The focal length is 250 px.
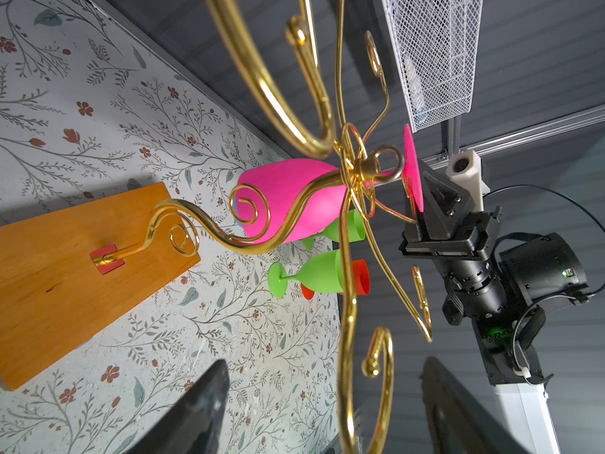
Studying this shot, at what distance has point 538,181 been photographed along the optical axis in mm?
692

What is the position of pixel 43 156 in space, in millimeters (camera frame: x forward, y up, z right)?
(292, 69, -269)

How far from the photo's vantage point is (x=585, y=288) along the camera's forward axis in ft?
0.787

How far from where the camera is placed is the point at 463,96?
1.361 ft

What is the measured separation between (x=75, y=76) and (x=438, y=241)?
45.7cm

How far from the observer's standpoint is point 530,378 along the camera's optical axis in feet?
0.898

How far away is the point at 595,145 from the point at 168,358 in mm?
1107

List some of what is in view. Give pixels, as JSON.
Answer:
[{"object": "pink wine glass", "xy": [287, 201]}]

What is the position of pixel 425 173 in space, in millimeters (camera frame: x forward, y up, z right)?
(253, 52, 128)

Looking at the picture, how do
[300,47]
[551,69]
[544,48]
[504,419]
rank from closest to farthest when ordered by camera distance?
1. [300,47]
2. [504,419]
3. [544,48]
4. [551,69]

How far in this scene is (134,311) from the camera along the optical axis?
335mm

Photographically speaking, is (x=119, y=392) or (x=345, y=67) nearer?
(x=119, y=392)

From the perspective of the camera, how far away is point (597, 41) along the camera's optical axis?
460mm

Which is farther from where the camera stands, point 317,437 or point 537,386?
point 317,437

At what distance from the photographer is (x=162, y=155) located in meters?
0.409

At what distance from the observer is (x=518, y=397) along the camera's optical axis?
0.288m

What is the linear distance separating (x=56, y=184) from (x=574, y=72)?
3.161ft

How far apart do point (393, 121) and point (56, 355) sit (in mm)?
734
